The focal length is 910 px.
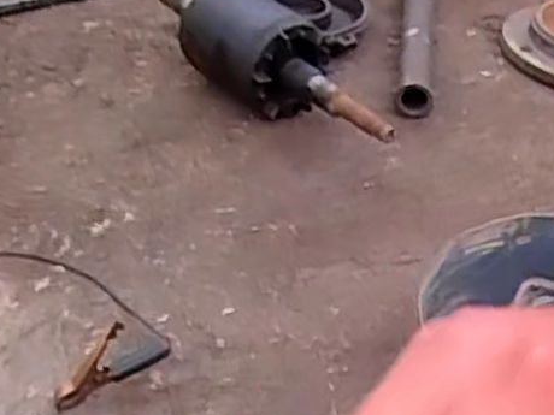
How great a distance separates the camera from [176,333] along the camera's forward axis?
27.26 inches

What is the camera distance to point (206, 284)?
29.44 inches

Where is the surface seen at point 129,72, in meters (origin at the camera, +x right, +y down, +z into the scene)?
(-0.166, -0.152, 1.039)

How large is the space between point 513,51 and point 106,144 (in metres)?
0.479

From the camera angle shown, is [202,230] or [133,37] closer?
[202,230]

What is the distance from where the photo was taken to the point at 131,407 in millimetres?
633

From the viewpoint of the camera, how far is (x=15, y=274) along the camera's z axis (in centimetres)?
74.9

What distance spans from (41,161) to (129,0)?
15.39 inches

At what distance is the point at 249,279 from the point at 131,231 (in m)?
0.120

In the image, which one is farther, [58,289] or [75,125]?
[75,125]

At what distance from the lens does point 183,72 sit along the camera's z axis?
1058 mm

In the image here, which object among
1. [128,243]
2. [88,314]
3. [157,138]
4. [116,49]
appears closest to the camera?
[88,314]

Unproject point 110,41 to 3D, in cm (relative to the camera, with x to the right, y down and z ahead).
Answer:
(-19.9, -19.9, 110.6)

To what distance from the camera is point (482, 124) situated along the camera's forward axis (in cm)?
93.9

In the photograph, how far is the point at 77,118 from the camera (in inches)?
37.43

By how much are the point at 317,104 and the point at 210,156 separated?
0.404ft

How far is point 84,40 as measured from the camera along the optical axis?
1114 mm

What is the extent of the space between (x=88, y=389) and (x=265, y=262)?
0.640 ft

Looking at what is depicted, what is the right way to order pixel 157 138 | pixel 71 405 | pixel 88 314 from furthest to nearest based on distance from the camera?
pixel 157 138
pixel 88 314
pixel 71 405

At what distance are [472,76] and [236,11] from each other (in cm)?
28.7

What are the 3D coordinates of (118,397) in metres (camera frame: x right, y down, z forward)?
(-0.109, 0.131, 0.641)

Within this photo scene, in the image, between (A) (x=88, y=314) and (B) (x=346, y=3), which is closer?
(A) (x=88, y=314)

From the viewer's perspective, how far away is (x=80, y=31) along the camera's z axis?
1133 mm
